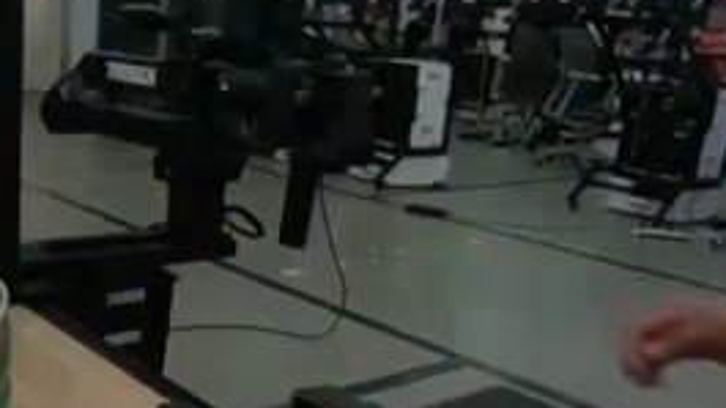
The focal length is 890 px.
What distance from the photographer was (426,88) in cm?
556.3

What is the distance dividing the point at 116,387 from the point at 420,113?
5043 millimetres

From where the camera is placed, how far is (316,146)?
44.64 inches

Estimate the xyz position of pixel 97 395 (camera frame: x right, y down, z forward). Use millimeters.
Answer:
(-182, 131, 580)

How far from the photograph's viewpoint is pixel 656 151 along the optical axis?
19.522ft

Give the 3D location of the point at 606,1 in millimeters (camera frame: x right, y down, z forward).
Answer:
(1553, -1314, 6354)

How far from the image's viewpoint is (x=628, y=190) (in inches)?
244.61

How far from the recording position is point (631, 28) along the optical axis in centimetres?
624.0

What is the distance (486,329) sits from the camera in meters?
3.502

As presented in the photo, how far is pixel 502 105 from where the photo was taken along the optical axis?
22.023 feet

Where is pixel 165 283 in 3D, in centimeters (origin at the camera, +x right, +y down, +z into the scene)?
(-21.5, 8.6, 94.3)

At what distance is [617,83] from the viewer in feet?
20.020

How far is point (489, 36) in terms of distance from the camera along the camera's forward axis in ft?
21.064
